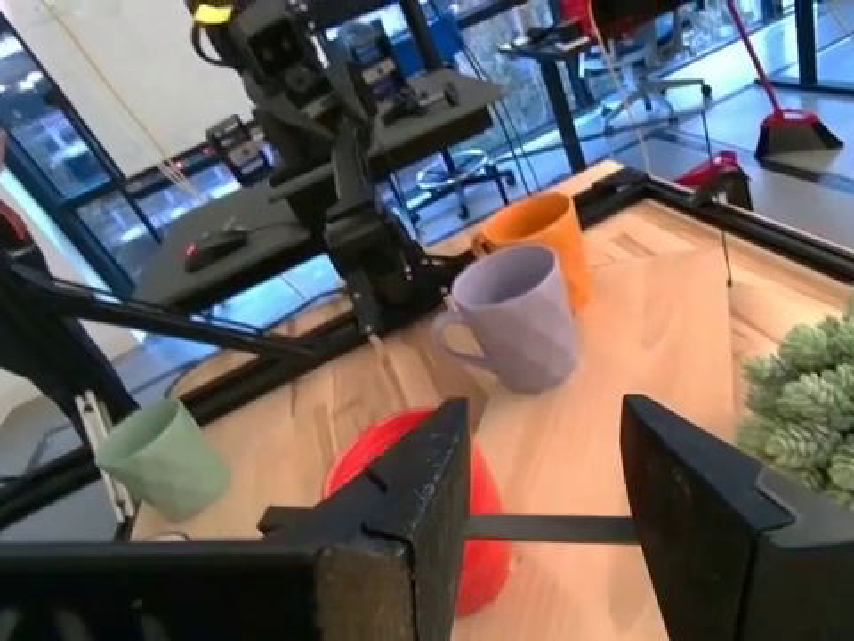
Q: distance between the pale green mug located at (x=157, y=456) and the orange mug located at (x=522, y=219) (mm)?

411 mm

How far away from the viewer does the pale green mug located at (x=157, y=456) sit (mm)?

535 mm

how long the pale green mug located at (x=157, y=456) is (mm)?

120 mm

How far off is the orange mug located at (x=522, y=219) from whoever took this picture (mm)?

566 mm

